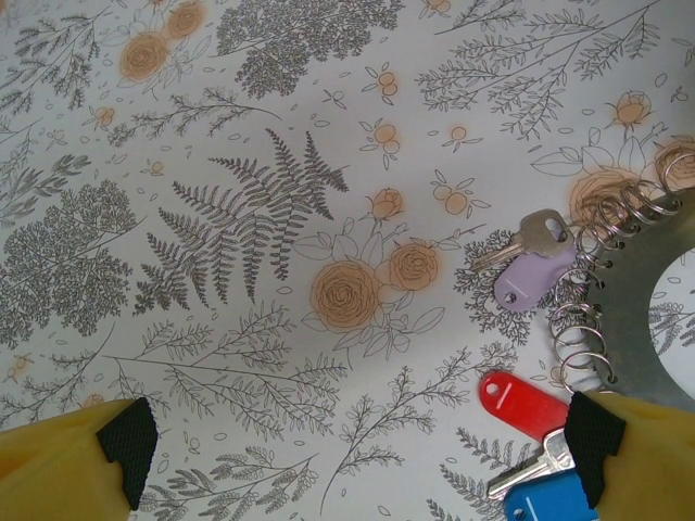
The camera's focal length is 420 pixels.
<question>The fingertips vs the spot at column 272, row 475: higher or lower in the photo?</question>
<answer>In the photo, the fingertips appear higher than the spot at column 272, row 475.</answer>
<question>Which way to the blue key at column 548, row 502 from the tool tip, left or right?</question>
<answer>Confirmed: right.</answer>
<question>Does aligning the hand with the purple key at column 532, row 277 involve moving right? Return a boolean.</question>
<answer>True</answer>
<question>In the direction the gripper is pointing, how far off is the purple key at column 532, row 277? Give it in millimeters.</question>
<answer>Around 122 millimeters to go.</answer>
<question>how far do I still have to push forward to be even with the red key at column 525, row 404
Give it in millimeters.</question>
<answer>85 millimeters.</answer>
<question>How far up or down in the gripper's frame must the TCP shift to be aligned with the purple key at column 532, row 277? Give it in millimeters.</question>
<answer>You'd move 30 millimeters down.</answer>
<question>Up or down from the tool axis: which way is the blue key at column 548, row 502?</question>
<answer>It's down in the gripper's frame.</answer>
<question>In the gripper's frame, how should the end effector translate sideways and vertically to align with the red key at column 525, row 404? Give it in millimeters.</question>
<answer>Move 83 millimeters to the right and 81 millimeters down.</answer>
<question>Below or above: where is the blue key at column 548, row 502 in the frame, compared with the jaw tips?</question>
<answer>In the frame, the blue key at column 548, row 502 is below the jaw tips.</answer>
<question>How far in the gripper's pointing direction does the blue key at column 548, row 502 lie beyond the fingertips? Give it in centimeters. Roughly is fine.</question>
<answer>The blue key at column 548, row 502 is 6 centimeters ahead.</answer>
